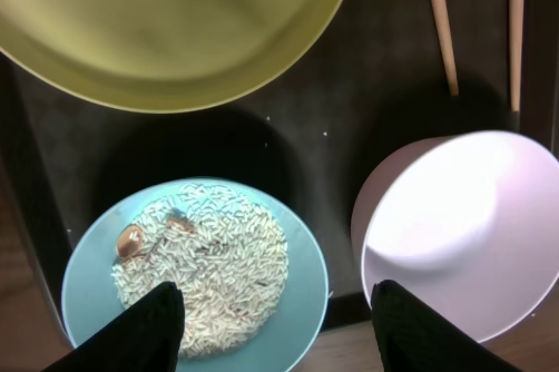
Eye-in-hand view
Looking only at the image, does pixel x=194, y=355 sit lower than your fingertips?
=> yes
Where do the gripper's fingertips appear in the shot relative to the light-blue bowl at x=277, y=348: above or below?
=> above
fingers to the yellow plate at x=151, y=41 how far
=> approximately 13.8 centimetres
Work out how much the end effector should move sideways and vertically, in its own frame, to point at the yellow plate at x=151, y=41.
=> 5.9 centimetres left, 5.2 centimetres up
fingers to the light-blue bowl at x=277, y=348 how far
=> approximately 11.2 centimetres
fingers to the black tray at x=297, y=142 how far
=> approximately 11.8 centimetres
